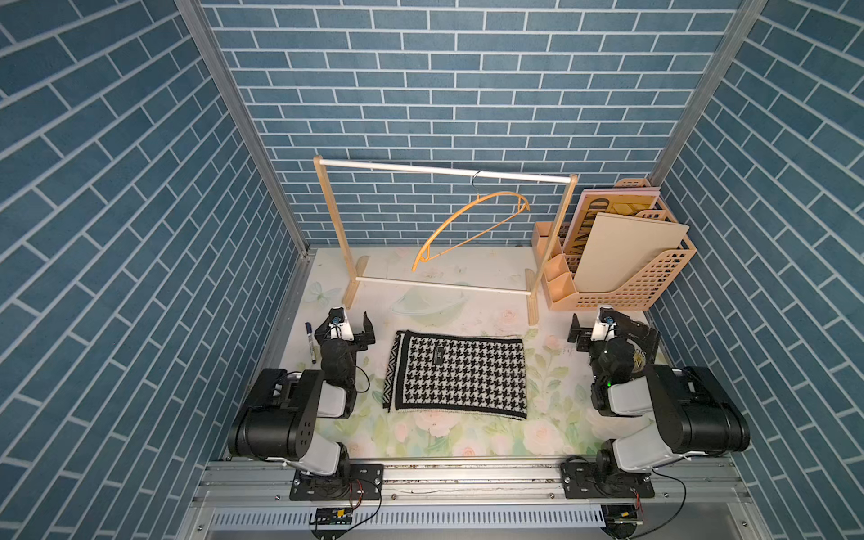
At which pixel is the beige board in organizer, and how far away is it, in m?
(621, 243), 0.938 m
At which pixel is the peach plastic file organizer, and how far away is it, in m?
(622, 254), 0.956 m
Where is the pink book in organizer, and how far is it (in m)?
(592, 202), 0.972 m
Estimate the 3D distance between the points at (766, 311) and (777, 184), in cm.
25.9
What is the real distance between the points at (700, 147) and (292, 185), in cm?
118.7
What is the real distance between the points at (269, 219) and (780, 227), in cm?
129.8
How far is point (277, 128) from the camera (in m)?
0.932
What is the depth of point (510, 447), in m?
0.800
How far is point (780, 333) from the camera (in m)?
0.668
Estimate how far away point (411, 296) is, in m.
1.082
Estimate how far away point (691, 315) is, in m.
0.907
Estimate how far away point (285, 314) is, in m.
1.091
